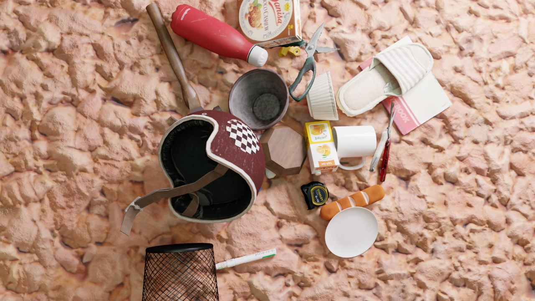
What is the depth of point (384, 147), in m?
0.90
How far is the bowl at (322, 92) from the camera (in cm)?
90.0
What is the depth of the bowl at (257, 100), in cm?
89.4
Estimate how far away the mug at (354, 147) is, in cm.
91.9
